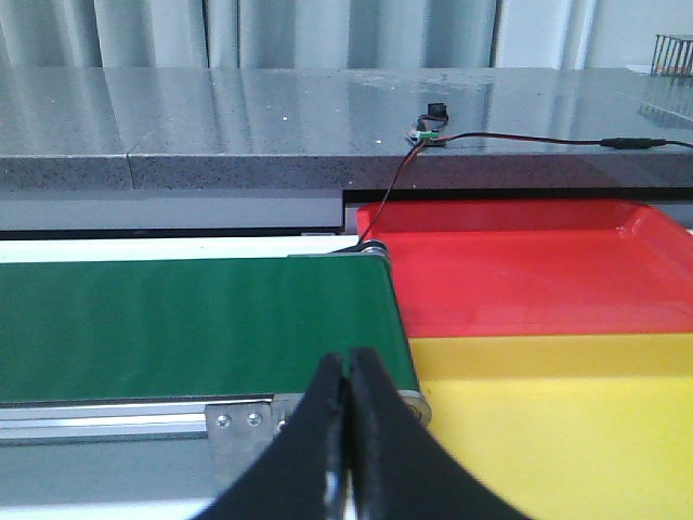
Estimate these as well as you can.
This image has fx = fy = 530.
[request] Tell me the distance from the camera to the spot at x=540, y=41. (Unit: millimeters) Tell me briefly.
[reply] Close to 1120mm.
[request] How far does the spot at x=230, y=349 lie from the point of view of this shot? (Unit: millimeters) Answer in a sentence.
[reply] Its depth is about 306mm.
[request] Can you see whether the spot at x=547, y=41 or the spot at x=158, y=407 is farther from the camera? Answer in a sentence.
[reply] The spot at x=547, y=41 is further away.
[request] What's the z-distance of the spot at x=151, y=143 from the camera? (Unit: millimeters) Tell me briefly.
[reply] 582mm.
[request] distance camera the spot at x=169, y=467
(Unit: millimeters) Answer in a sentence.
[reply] The camera is 287mm from the spot at x=169, y=467.
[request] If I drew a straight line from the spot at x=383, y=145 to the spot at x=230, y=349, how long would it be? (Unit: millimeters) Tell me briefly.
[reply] Roughly 346mm in a straight line.
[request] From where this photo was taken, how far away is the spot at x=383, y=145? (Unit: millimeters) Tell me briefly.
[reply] 586mm or so.
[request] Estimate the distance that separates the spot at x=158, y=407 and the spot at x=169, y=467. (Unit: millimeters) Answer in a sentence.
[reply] It's about 41mm.
